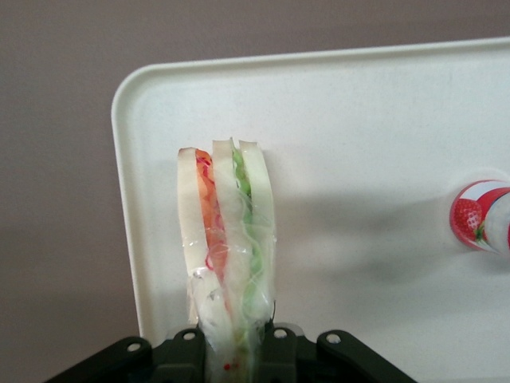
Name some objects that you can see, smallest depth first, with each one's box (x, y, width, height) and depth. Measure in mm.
red white strawberry container: [450, 180, 60, 75]; 194 mm
white tray: [112, 38, 398, 344]; 215 mm

